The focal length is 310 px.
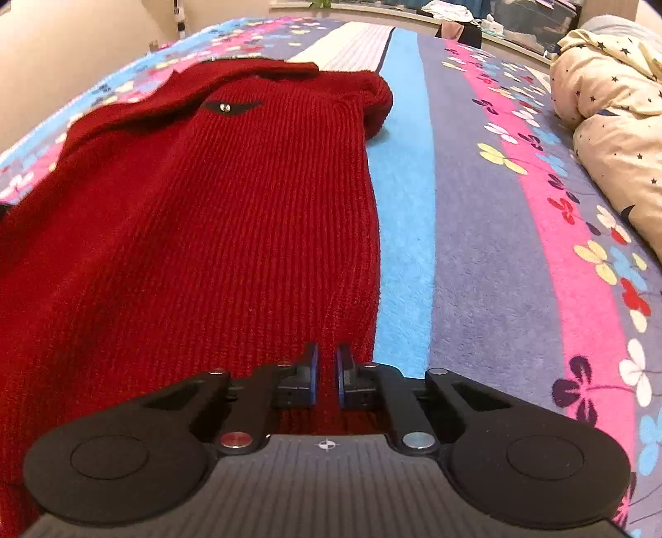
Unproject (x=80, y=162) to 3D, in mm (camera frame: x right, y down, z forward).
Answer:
(-276, -128, 246)

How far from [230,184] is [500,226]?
10.01 inches

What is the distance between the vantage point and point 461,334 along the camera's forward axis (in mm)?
197

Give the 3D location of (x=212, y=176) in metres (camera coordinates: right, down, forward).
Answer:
(-0.096, -0.084, 0.238)

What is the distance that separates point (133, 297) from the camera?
0.17 meters

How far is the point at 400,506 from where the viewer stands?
39 mm

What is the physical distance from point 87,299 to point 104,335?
3.2 cm

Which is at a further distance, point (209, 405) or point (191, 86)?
point (191, 86)

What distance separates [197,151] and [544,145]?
1.868 feet

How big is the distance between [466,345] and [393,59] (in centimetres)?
74.6

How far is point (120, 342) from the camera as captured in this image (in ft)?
0.47

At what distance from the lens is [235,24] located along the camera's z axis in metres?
0.95

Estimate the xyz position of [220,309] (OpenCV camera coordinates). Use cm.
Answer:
(-6.4, 2.0, 17.8)

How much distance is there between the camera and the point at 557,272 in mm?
241

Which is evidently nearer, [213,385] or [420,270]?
[213,385]

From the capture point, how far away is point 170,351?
146 millimetres

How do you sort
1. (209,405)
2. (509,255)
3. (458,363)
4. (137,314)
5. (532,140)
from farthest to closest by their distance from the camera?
(532,140)
(509,255)
(458,363)
(137,314)
(209,405)

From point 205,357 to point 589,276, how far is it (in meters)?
0.36

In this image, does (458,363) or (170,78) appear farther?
(170,78)

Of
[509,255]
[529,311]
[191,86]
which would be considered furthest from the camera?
[191,86]

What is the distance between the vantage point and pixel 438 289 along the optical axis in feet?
0.71

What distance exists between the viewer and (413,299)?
21.2 cm

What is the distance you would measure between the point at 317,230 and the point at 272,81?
0.26 m
